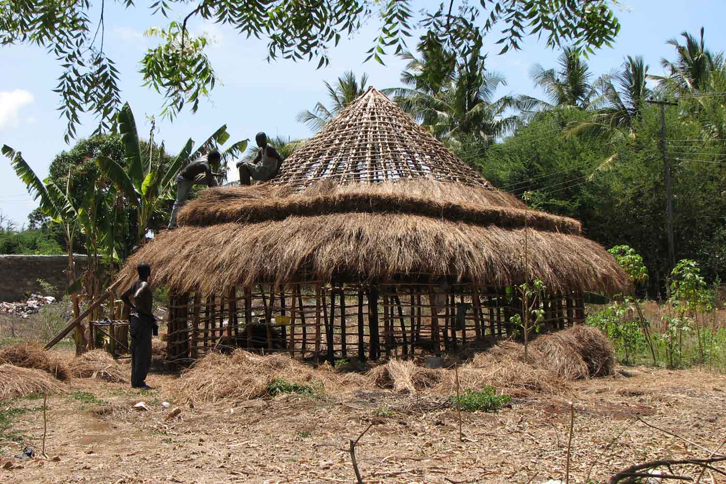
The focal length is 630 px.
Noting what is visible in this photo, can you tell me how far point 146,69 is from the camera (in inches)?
189

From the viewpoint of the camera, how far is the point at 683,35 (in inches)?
1062

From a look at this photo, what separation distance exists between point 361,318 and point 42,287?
12994 millimetres

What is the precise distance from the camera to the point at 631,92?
27297 millimetres

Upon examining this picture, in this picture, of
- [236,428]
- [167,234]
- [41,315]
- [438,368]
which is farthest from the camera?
[41,315]

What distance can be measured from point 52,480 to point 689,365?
858cm

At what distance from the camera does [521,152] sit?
2509 centimetres

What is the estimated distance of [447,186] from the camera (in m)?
10.4

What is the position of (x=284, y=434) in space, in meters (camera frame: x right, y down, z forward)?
(-0.65, 1.60, 5.28)

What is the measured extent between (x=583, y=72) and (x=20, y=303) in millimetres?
24493

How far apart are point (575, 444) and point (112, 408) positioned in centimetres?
441

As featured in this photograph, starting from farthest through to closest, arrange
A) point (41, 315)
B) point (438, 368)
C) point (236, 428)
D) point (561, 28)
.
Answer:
1. point (41, 315)
2. point (438, 368)
3. point (236, 428)
4. point (561, 28)

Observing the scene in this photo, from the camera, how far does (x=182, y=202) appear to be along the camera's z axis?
1112cm

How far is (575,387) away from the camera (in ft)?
24.1

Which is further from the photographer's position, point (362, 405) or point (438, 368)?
point (438, 368)

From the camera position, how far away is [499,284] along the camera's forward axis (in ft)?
29.1

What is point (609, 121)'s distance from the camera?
87.9ft

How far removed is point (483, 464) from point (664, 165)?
19761 millimetres

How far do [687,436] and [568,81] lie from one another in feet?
87.0

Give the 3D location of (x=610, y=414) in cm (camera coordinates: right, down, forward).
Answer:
(232, 162, 596)

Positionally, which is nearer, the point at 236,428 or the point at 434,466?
the point at 434,466

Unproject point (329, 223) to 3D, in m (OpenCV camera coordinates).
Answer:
(-0.46, -0.25, 8.78)

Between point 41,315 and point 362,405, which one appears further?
point 41,315
